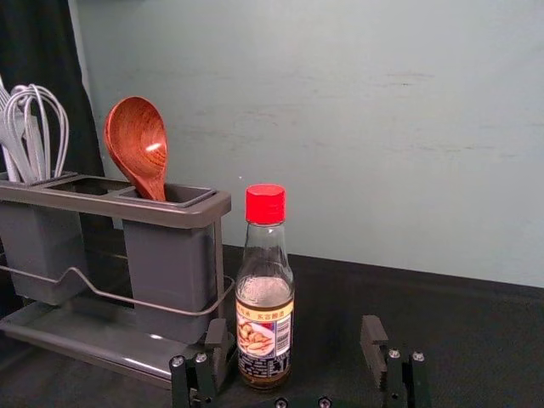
[request] Which sits in front relative to the camera, the spoon or the surface at 57,271?
[reply] spoon
[request] The surface at 225,42 from the surface at 368,137, distance in cm? Round it. Leave out the unit.
[reply] 38
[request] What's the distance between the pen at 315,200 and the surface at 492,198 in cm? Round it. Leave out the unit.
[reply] No pen in this image.
[request] Locate a bottle with one point.
[reply] 264,307
